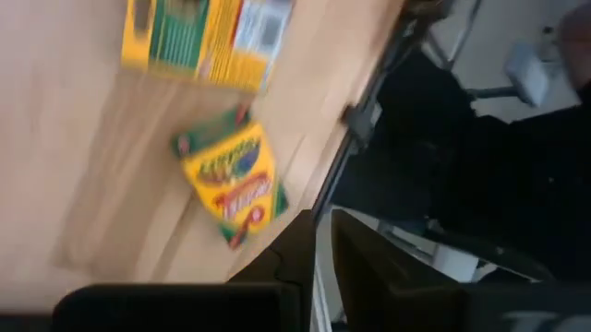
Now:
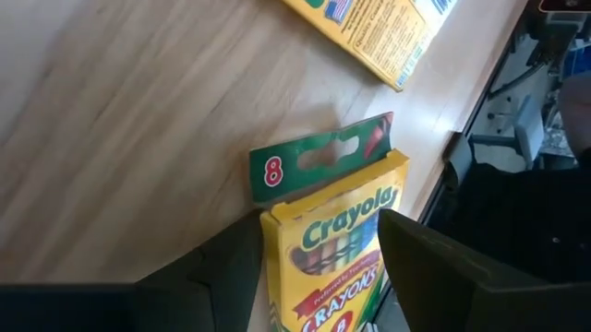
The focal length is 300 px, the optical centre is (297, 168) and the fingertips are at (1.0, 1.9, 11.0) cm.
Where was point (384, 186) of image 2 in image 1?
[246, 137]
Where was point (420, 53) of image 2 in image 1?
[267, 74]
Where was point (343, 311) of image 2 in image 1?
[252, 204]
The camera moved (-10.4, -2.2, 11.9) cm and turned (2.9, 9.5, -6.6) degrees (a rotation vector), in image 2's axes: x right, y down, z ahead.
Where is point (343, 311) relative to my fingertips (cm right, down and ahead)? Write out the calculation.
Same point in image 1: (252, 204)
Lens distortion: small
With the camera's turn undone = (252, 204) rotated by (-2.9, -9.5, 6.6) degrees = (194, 213)
Parallax in x = 194 - 343 = -149 px
Pixels from centre = 194 - 297 = -103 px
Depth = (focal length · move right - pixels from centre · move ahead) / parallax = (300 · (-10.4) - (-103) · 11.9) / (-149) = (-3120 - (-1225.7)) / (-149) = -1894.3 / (-149) = 12.7 cm
Right of the camera = (x - centre x) · depth / focal length = (343 - 297) · 12.7 / 300 = 1.9 cm
Down from the camera = (y - centre y) · depth / focal length = (311 - 168) · 12.7 / 300 = 6.1 cm
Offset = (right, down, depth) - fingertips = (1.9, 6.1, 12.7) - (1.0, 1.9, 11.0) = (0.9, 4.2, 1.7) cm
Between the fingers? no
